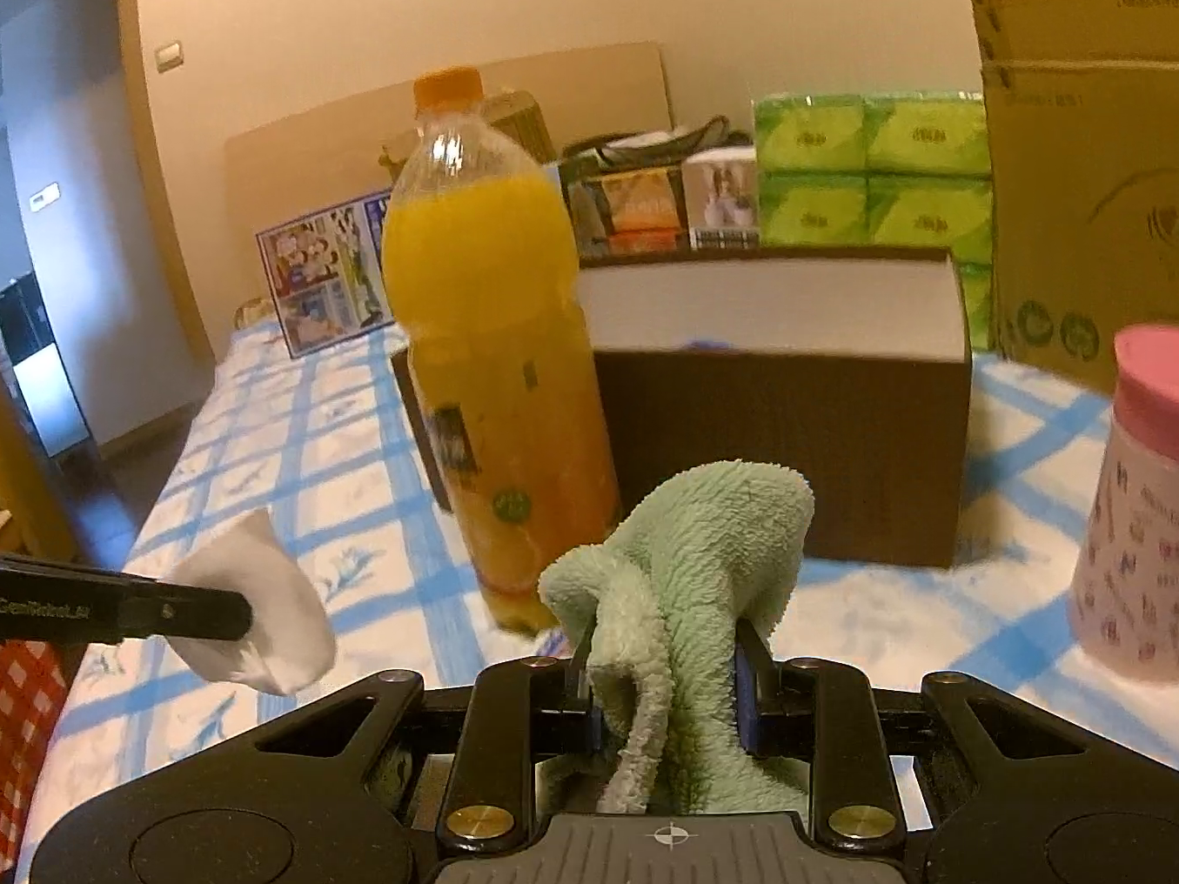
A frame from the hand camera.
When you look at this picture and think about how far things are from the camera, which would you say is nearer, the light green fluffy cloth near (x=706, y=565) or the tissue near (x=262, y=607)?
It's the light green fluffy cloth.
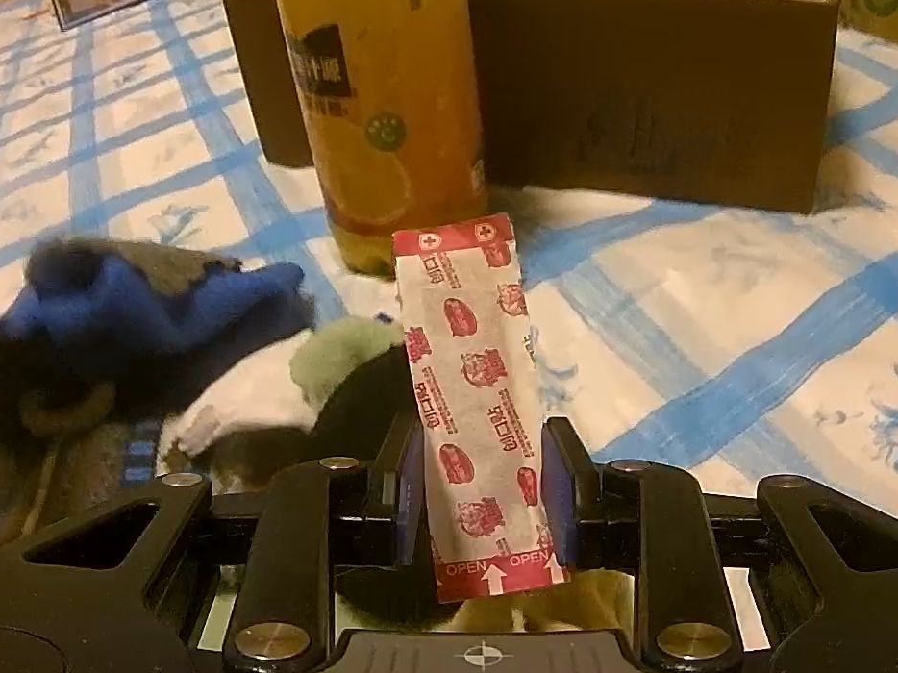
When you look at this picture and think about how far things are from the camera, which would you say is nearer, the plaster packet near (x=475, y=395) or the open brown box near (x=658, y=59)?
It's the plaster packet.
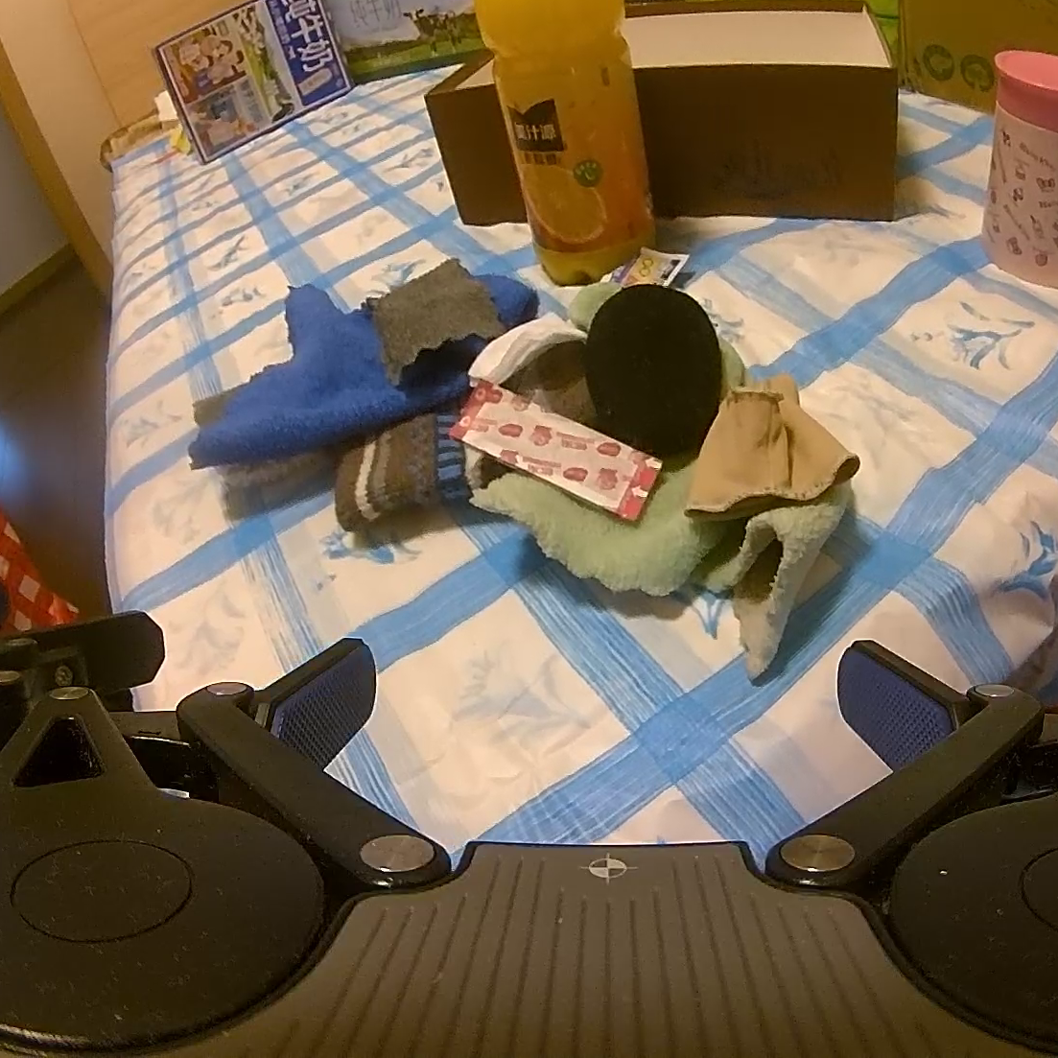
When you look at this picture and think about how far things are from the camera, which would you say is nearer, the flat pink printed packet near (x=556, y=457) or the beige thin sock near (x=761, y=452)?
It's the beige thin sock.
